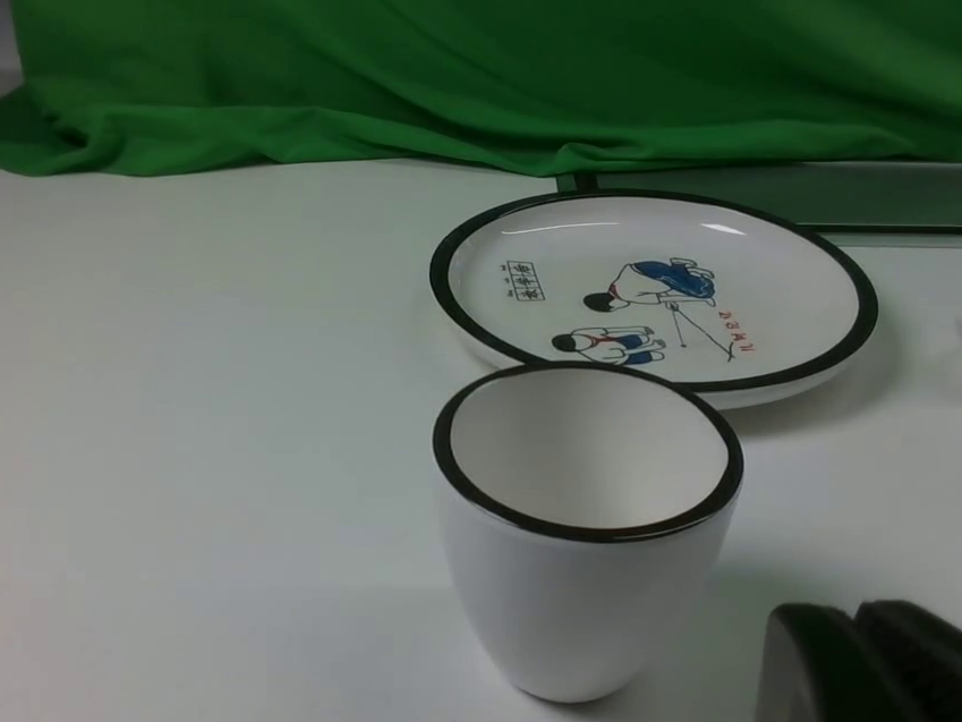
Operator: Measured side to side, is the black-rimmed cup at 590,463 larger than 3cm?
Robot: Yes.
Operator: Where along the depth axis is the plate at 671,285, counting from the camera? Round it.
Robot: Approx. 48cm.
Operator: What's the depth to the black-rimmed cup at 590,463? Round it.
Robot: Approx. 30cm.
